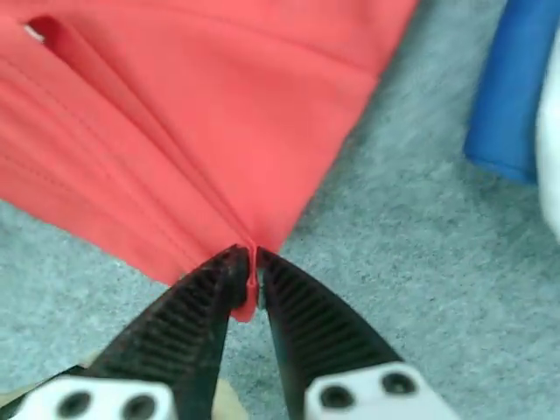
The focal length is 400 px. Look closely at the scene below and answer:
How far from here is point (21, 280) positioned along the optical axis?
0.157 m

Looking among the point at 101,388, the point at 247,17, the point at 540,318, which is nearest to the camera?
the point at 101,388

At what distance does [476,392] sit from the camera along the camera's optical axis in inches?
7.23

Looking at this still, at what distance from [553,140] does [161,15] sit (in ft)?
0.370

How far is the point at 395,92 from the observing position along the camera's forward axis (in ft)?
0.436

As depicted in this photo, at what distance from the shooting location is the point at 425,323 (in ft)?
0.552

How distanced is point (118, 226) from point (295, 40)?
0.086 meters

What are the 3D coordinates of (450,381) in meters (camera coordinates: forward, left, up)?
(0.181, -0.079, -0.080)

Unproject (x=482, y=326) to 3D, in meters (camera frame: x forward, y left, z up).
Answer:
(0.170, -0.088, -0.052)

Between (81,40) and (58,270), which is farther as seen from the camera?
(58,270)

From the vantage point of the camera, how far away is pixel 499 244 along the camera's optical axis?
15.5 cm

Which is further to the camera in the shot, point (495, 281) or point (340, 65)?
point (495, 281)

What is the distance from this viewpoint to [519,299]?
0.165 metres

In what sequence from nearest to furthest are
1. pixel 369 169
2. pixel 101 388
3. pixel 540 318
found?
pixel 101 388 → pixel 369 169 → pixel 540 318

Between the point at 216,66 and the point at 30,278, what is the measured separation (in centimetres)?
11.1

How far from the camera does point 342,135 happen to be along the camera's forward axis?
13.3 cm

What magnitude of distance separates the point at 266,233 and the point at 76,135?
7.0cm

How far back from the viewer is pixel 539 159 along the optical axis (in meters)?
0.103

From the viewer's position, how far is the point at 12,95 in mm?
124

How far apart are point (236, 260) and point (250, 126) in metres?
0.044

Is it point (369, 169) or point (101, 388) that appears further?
point (369, 169)

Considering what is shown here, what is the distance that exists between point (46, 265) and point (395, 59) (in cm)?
14.8

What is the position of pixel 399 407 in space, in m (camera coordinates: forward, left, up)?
(0.071, -0.022, -0.036)
